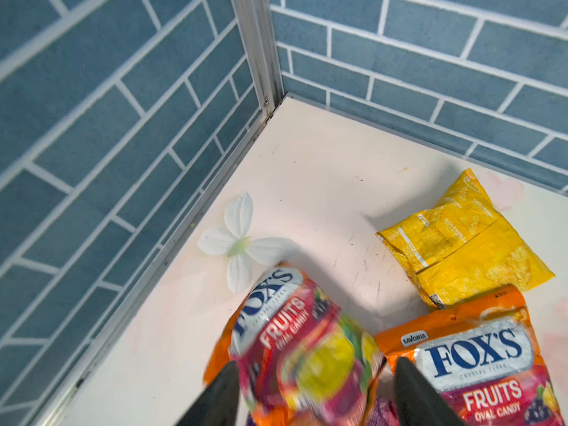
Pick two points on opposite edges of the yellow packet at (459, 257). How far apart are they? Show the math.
True span ≈ 10.7 cm
Endpoints: (417, 288), (509, 223)
Span in the image = √((509 − 417)² + (288 − 223)²) = 113 px
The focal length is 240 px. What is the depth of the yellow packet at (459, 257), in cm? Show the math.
Depth = focal length × true span / span in the image = 240 × 10.7 / 113 = 22.7 cm
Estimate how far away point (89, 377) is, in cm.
24.1
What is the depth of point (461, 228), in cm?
23.9
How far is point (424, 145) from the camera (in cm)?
33.1
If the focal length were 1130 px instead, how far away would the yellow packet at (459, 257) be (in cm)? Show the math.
Depth = focal length × true span / span in the image = 1130 × 10.7 / 113 = 107.0 cm
